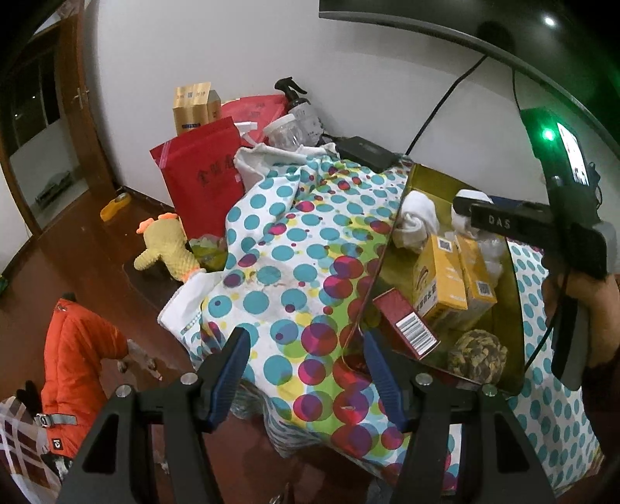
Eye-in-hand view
The red box at x=407, y=325 sits 7 inches from the camera.
Along the camera's viewing axis, the yellow plush toy at x=167, y=248 is 15 inches out.
The polka-dot cloth at x=294, y=248 is at a depth of 10 inches.
The range from the camera to the open gold tin at x=426, y=182 is 14 inches.
The distance from the rolled white sock at x=419, y=221 to the red box at x=407, y=325 is 5 inches.
